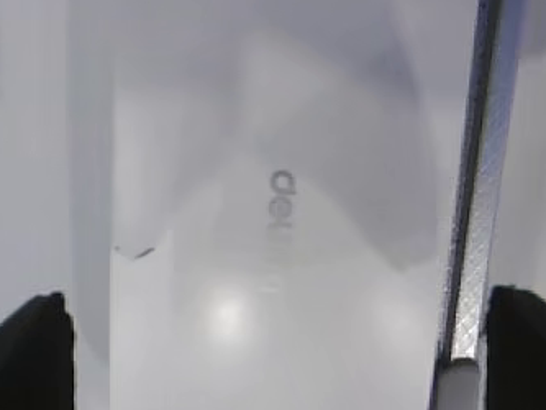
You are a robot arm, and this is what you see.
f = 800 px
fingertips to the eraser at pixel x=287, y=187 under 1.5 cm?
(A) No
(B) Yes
A
